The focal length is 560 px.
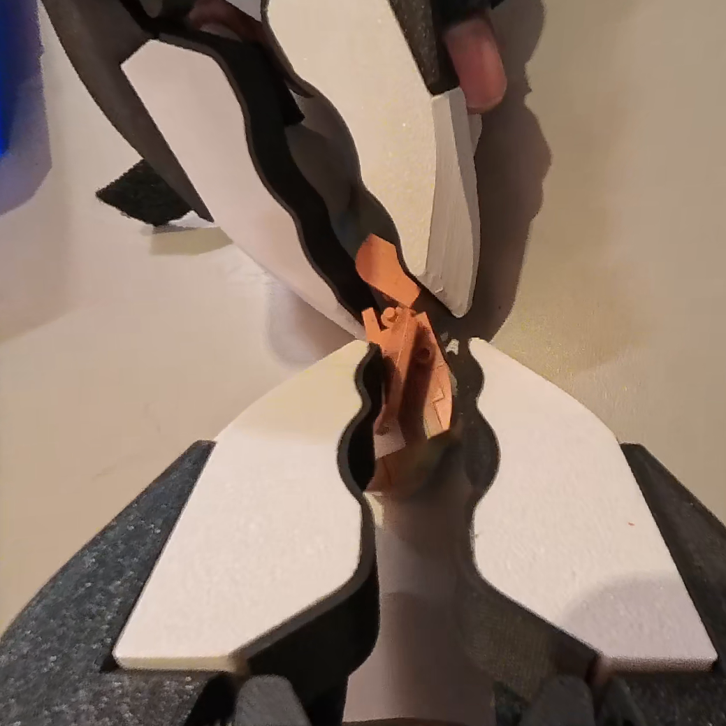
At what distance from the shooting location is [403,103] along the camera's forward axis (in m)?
0.12

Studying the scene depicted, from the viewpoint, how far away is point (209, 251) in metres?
0.21

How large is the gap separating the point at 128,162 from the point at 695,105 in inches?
8.12

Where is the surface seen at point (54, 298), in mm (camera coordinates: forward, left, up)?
(230, 115, 23)

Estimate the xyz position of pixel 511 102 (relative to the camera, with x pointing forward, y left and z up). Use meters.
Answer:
(0.189, -0.051, 0.086)

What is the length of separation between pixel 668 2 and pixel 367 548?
203 millimetres

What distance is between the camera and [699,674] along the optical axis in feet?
0.18

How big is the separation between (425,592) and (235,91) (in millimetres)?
134

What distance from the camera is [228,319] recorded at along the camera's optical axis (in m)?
0.20

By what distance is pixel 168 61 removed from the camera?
14.3 centimetres

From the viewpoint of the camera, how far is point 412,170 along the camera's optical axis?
13.0 cm

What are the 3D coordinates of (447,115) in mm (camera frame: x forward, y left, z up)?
(123, -19, 53)

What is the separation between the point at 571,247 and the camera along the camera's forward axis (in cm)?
16.6

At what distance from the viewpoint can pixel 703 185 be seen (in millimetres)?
158

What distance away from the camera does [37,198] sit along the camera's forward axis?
9.88 inches
